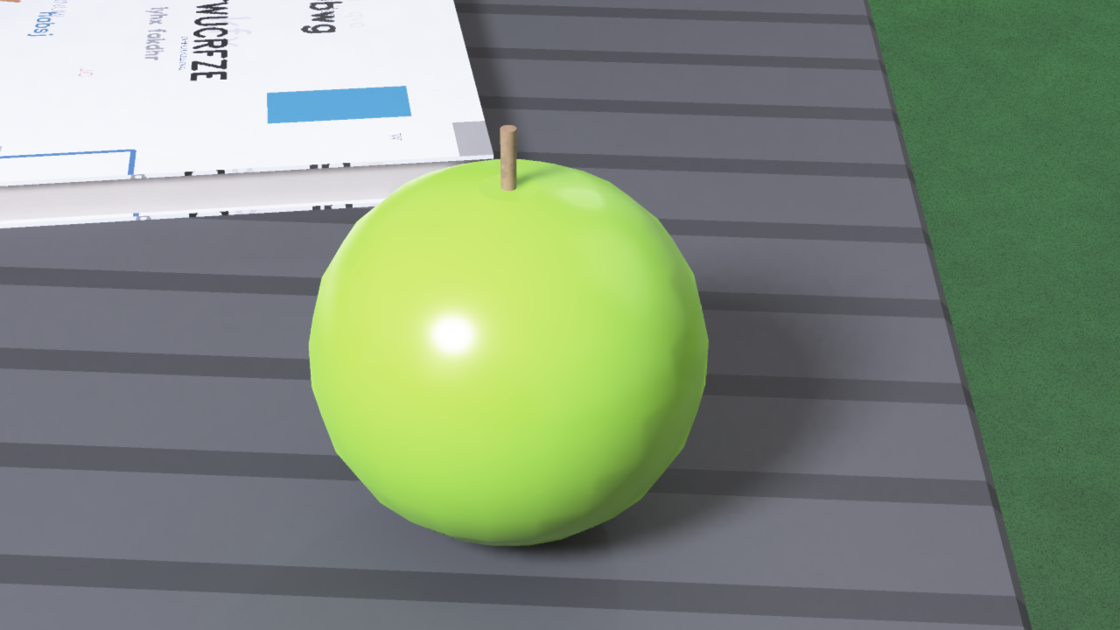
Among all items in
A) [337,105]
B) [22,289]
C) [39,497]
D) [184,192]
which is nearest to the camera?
[39,497]

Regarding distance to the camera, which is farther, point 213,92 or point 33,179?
point 213,92

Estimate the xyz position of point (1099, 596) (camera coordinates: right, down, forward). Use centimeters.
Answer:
(40.8, 21.3, 135.3)

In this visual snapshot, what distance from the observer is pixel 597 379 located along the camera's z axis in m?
0.266

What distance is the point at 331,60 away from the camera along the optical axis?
0.442 m

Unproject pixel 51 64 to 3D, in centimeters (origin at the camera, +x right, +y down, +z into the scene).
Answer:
(-12.5, -6.1, 43.8)

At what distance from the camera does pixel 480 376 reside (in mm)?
263

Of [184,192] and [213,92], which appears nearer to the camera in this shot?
[184,192]

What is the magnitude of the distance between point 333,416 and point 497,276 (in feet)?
0.122

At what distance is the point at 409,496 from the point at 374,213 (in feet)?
0.149

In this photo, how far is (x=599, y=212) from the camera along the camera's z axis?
0.278 m

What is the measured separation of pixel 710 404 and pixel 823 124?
5.05 inches

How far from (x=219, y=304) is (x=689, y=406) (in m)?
0.122

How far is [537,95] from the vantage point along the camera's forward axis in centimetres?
45.3

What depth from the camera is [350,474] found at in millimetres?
315

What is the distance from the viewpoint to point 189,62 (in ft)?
1.444

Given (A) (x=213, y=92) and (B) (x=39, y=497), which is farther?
(A) (x=213, y=92)

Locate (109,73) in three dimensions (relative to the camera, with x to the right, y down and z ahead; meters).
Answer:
(-0.109, -0.058, 0.434)

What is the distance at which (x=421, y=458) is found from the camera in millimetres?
269

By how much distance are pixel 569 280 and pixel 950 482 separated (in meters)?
0.090

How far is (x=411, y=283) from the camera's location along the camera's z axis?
0.879 feet

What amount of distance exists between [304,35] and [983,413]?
1197mm

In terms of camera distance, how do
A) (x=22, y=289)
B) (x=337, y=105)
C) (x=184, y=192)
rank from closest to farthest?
(x=22, y=289) < (x=184, y=192) < (x=337, y=105)
